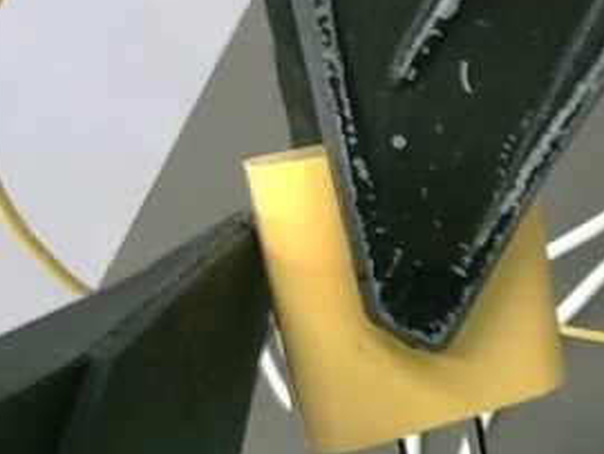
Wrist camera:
Q1. how far away is the surface at 540,258 from the surface at 115,390
Give it in cm. Leave out the unit.
A1. 6.4

Q2. What's the camera depth reading for the surface at 133,441 in cm? Leave out the unit.
A2. 10.2

Q3. How far away from the viewer does the surface at 408,48 sit in cm? Leave out the unit.
A3. 11.2

Q4. Tell me the distance from the camera to the surface at 468,95. Give it in cm. Leave out the unit.
A4. 11.4

